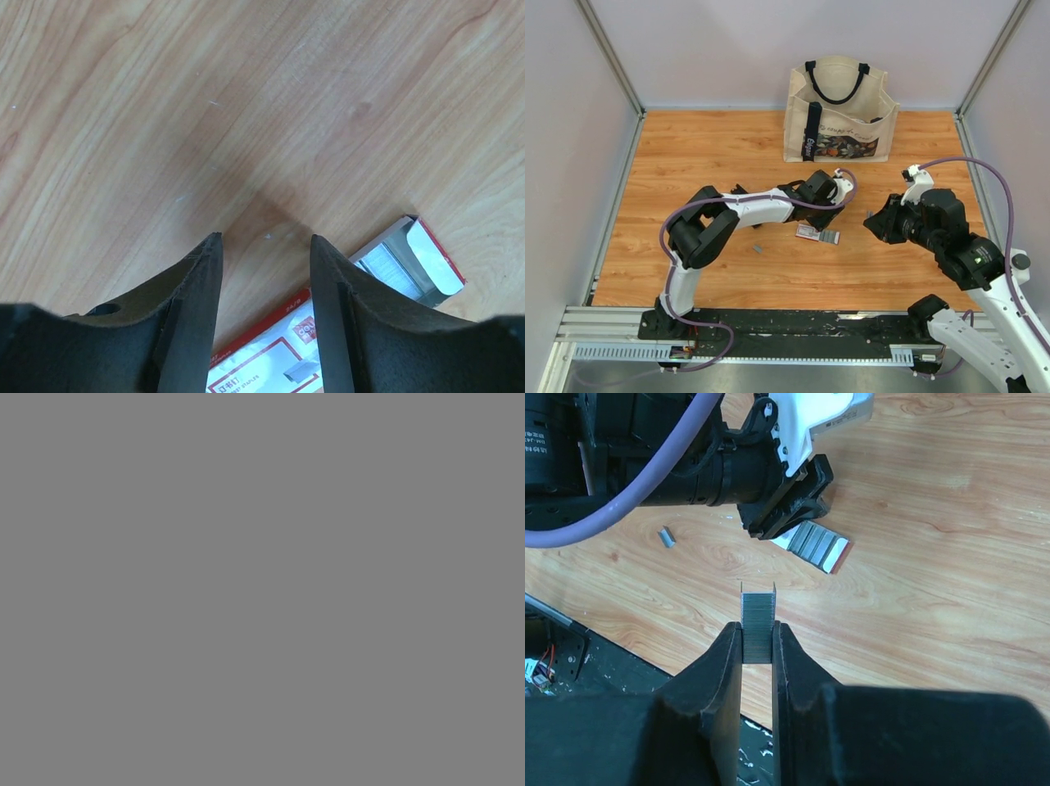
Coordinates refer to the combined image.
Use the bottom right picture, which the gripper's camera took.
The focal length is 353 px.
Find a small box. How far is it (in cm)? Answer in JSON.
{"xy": [818, 546], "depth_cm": 36.5}
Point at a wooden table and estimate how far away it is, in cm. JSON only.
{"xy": [985, 557], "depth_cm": 30.2}
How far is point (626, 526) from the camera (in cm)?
50.6
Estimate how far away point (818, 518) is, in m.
0.374
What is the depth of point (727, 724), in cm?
8.0
